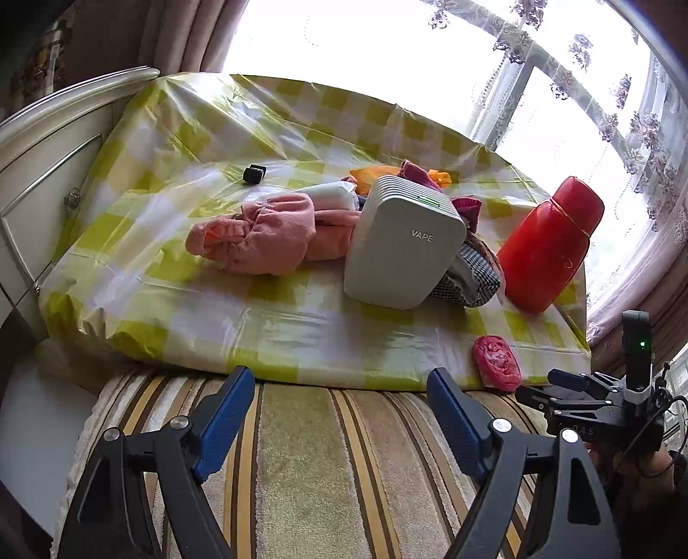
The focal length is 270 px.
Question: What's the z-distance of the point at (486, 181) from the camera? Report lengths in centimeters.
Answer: 58.3 cm

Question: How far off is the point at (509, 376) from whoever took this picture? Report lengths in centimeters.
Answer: 22.6 cm

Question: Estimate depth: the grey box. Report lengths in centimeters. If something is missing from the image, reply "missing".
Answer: 21.1 cm

